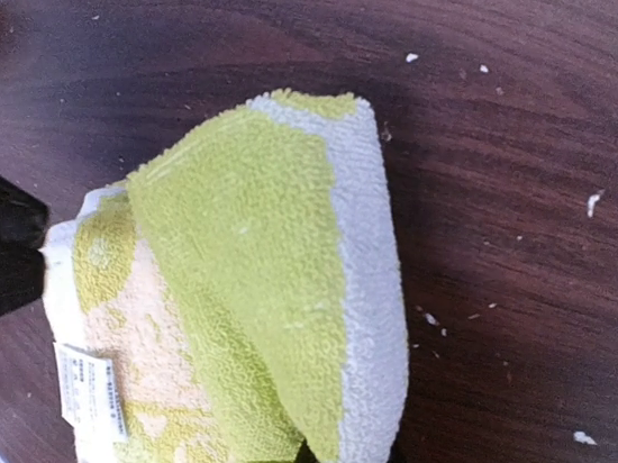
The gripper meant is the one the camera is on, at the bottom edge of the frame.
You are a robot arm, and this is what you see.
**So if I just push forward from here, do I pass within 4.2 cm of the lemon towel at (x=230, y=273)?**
nope

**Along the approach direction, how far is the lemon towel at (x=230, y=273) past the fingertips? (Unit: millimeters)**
8 mm

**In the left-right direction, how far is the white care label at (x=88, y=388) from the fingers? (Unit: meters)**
0.091 m to the left

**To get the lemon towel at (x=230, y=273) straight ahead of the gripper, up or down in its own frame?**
up

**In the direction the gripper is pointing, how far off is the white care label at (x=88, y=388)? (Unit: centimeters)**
1.3 cm

